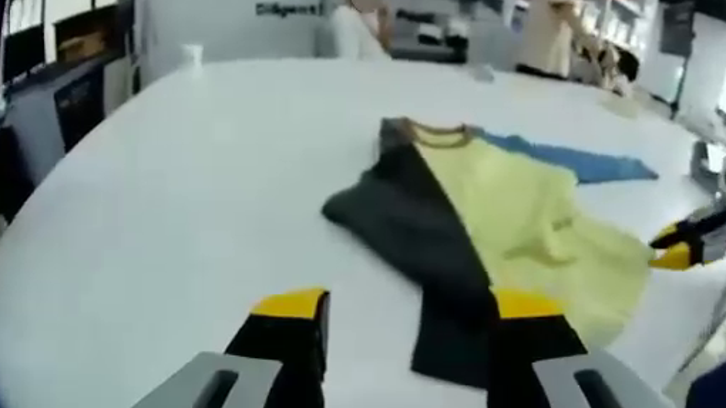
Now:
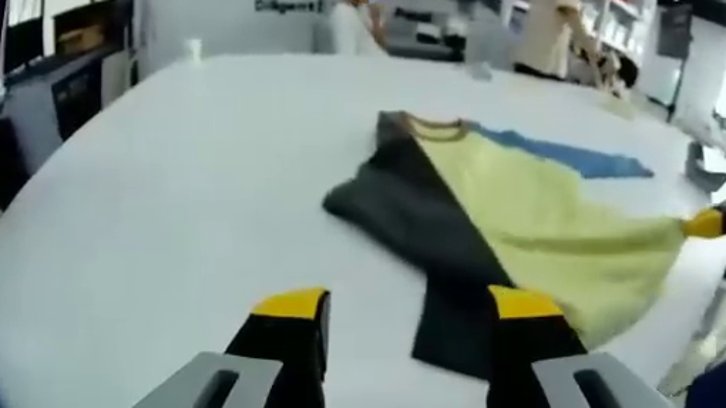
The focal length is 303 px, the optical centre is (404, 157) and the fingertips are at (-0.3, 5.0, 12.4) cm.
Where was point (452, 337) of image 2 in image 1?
[449, 350]
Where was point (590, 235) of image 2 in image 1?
[588, 242]
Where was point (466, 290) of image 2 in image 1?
[461, 305]
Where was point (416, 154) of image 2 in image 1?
[416, 161]
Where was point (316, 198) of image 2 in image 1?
[316, 204]
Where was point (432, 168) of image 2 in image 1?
[432, 176]
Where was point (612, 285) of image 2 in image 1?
[608, 292]
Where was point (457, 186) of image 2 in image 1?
[457, 195]
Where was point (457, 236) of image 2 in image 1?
[455, 248]
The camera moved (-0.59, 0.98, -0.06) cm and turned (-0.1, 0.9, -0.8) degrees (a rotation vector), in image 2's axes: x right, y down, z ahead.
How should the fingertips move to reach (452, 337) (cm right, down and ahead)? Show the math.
Match in image 1: (449, 350)
Lens distortion: too large to triangulate
Depth ≈ 18.2 cm
Right of the camera ≈ 3.4 cm
Down from the camera ≈ 12.5 cm
Offset = (right, down, depth) − fingertips = (3.4, 12.5, 18.2) − (-0.3, 5.0, 12.4) = (3.7, 7.5, 5.8) cm
Would closing now pinch that exact spot? no
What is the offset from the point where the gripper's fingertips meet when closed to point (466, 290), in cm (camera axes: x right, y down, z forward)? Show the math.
Match in image 1: (461, 305)
Lens distortion: too large to triangulate
Depth ≈ 21.4 cm
Right of the camera ≈ 4.8 cm
Down from the camera ≈ 10.3 cm
Offset = (right, down, depth) − fingertips = (4.8, 10.3, 21.4) − (-0.3, 5.0, 12.4) = (5.1, 5.3, 9.0) cm
Would closing now pinch that exact spot? no
